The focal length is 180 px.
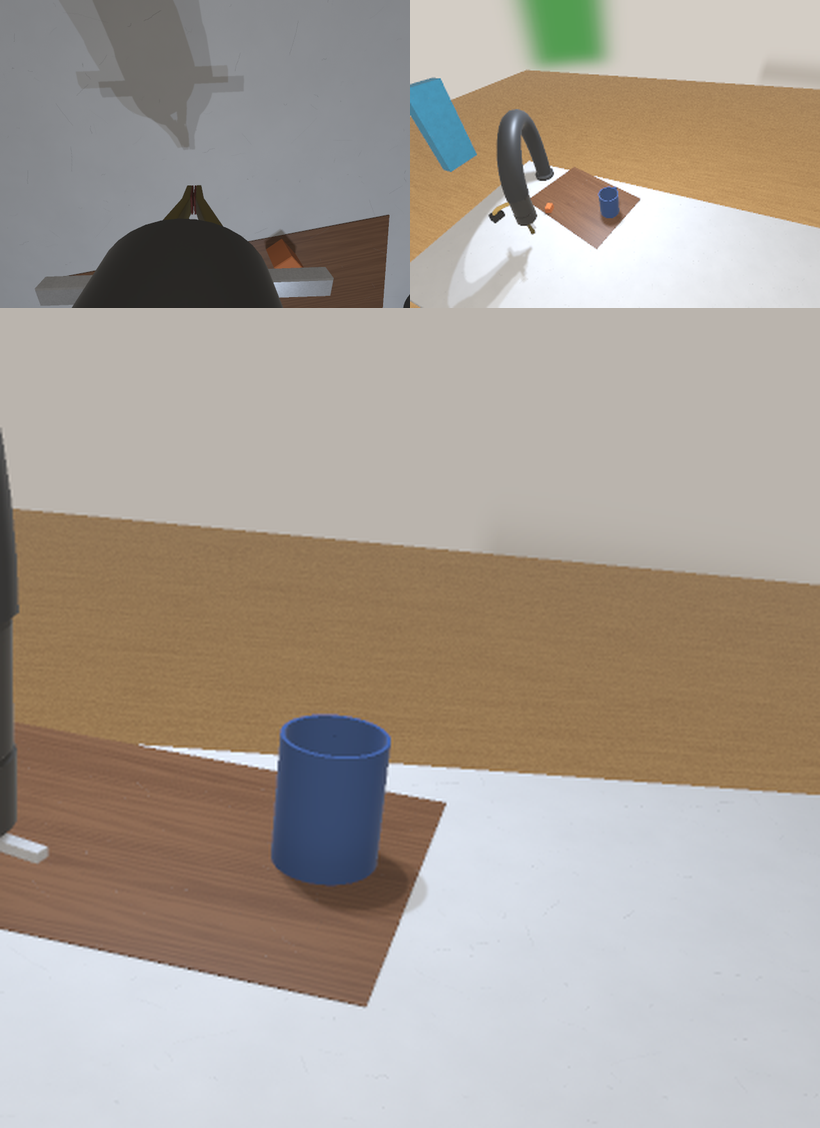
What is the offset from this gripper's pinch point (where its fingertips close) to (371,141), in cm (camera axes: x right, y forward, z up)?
(18.8, 4.7, 4.6)

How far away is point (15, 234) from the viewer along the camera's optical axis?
22.1 centimetres

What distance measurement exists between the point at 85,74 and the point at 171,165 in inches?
4.73

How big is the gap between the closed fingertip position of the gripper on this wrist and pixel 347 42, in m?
0.20

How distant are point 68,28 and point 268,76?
188 mm

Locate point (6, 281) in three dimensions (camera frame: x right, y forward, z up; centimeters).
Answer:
(-26.0, 24.0, -16.5)

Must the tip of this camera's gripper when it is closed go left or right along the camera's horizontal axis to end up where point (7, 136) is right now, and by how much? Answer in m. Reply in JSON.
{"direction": "left", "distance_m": 0.195}

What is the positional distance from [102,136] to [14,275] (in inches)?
9.03

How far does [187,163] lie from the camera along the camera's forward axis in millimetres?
201

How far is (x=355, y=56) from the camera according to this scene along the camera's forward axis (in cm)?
17.5

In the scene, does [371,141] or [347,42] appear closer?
[347,42]

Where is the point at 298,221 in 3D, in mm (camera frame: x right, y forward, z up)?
(114, 223, -81)

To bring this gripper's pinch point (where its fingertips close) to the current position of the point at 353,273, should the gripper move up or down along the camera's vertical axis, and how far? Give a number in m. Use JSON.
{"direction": "down", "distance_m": 0.127}

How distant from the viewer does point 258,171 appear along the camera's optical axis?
0.673 feet

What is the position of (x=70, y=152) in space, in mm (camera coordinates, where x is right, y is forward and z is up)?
(-142, 195, 2)

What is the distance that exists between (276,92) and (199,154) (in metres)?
0.10

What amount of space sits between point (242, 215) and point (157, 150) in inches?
4.94

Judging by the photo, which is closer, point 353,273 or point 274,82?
point 274,82

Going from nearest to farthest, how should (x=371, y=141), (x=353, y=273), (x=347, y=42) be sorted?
(x=347, y=42) → (x=371, y=141) → (x=353, y=273)

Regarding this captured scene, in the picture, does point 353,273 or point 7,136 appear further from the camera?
point 353,273

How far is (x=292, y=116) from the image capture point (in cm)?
18.9

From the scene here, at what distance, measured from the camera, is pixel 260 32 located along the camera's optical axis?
168 mm

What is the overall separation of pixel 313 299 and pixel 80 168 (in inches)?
13.69

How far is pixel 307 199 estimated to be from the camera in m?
0.22

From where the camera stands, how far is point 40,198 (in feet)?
0.69

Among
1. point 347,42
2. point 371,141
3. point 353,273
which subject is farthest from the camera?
point 353,273

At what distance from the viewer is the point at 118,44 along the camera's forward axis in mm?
168
